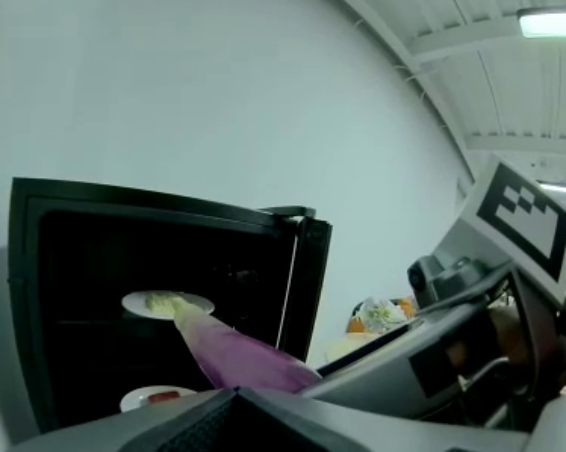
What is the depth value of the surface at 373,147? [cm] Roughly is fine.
Approximately 156 cm.

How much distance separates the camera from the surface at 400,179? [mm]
Approximately 1831 mm.

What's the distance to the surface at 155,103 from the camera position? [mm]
Approximately 720 mm.

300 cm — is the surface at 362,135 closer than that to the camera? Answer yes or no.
Yes.

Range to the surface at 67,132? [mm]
Approximately 528 mm.

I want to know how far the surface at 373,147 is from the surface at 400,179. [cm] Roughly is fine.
Approximately 45 cm.

